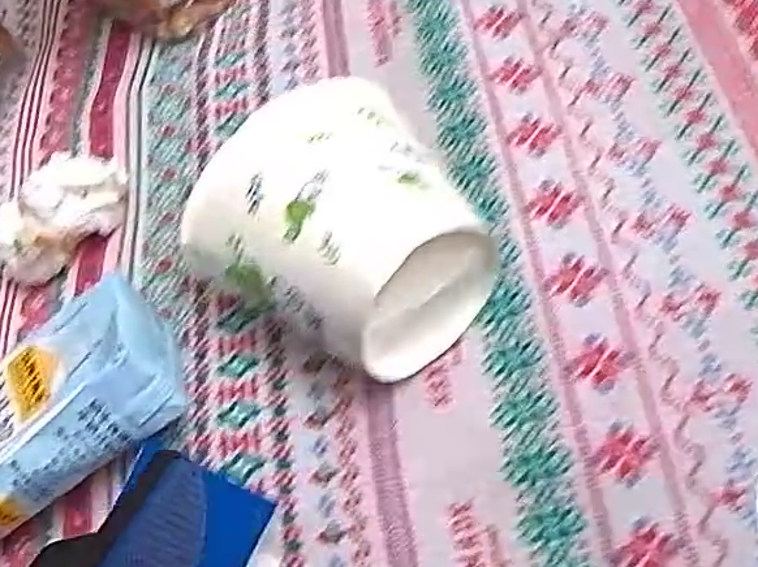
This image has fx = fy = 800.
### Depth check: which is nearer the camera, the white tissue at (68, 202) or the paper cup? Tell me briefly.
The paper cup is nearer.

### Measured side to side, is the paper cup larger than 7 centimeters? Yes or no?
Yes.

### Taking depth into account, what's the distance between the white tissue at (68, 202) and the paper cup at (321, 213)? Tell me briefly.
Around 13.6 centimeters.

